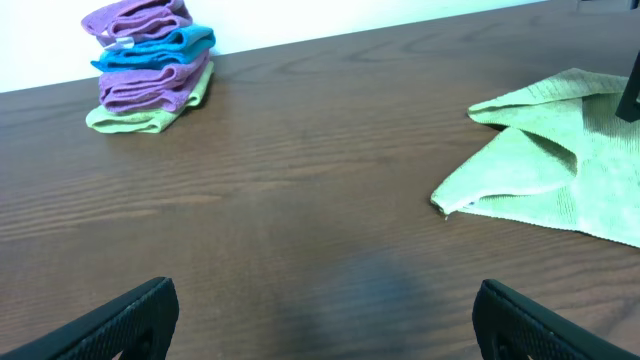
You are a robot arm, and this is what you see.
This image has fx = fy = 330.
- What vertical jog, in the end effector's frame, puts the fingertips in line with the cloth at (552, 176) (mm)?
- Down by 56 mm.
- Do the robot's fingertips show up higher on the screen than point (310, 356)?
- Yes.
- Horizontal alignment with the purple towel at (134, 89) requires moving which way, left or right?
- Left.
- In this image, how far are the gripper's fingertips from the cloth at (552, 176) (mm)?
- 298 mm.
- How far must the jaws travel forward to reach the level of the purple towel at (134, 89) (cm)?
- 33.6 cm.
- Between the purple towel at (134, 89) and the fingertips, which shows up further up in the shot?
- The purple towel at (134, 89).
